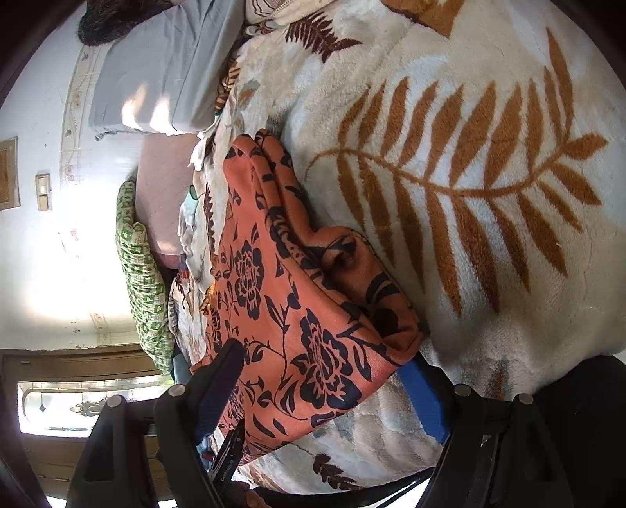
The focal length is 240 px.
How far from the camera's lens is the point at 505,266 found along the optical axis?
8.1 cm

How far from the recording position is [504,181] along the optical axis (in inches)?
2.93

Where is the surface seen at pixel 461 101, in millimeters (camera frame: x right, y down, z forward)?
(70, -85, 81)

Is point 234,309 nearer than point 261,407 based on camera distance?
No

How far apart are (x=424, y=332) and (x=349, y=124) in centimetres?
13.7

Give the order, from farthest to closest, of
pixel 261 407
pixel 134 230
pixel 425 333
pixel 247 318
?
pixel 134 230
pixel 247 318
pixel 261 407
pixel 425 333

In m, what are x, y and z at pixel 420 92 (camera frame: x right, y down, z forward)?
(0.056, -0.100, 0.097)

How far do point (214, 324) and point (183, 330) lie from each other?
52.3cm

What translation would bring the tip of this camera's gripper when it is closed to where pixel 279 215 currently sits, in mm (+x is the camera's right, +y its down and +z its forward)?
(-27, -74, 22)

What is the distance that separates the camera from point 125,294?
3.313ft

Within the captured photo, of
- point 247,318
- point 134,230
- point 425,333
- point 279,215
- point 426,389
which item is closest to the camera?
point 426,389

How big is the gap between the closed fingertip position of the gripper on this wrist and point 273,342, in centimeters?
8.0

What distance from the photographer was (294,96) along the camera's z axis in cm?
20.4

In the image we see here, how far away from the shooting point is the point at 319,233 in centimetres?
14.3

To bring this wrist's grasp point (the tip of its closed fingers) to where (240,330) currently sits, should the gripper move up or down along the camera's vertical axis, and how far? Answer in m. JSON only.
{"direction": "down", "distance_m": 0.029}

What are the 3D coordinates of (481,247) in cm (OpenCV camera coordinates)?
(7.1, -1.2, 8.8)

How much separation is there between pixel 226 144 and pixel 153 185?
1.140 ft

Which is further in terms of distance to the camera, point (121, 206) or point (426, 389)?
point (121, 206)

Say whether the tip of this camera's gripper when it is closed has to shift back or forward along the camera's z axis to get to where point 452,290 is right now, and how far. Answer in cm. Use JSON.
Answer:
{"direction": "back", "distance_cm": 2.7}

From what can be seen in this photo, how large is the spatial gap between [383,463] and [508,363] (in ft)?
0.436

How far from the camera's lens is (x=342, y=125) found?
0.469 feet

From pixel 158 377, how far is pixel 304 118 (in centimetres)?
158.8

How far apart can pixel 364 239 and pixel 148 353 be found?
40.60 inches

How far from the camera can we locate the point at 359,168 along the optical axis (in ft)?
0.446

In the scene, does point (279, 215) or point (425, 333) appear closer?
point (425, 333)

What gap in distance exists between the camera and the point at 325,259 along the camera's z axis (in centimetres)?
13.4

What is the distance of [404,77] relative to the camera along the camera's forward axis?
0.103 m
